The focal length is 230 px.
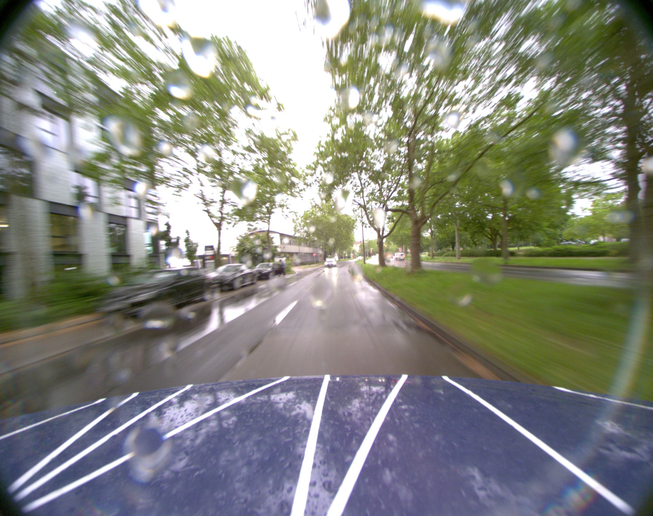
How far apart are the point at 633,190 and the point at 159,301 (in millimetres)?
10860

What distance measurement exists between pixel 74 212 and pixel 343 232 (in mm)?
43235

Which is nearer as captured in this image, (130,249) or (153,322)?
(153,322)

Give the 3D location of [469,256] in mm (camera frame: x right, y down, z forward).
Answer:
(28844, -810, 46782)

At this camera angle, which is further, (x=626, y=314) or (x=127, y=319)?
(x=127, y=319)

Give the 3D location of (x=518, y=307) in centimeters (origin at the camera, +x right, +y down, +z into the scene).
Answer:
(556, 137, 668)

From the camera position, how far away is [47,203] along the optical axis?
15.4m

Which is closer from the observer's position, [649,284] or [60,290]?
[649,284]

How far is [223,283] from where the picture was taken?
39.1 feet

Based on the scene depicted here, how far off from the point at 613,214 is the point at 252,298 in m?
58.6

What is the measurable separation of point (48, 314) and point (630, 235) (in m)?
13.9

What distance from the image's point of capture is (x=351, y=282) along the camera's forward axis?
18574 mm

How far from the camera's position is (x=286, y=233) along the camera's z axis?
194 feet

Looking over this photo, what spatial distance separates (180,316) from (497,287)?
12.7 meters

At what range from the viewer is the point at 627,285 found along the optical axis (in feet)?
12.7

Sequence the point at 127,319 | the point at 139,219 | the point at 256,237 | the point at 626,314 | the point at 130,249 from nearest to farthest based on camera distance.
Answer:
the point at 626,314 < the point at 127,319 < the point at 130,249 < the point at 139,219 < the point at 256,237

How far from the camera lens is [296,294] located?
36.4 ft

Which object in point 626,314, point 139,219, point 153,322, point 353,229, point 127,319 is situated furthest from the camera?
point 353,229

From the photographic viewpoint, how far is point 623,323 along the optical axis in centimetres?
366

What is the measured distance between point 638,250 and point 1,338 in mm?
13362

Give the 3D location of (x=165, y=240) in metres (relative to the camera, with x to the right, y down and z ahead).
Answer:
(-15.14, -1.85, 21.42)

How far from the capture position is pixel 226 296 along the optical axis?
11.5 m

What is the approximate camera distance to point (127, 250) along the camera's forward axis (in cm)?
2140
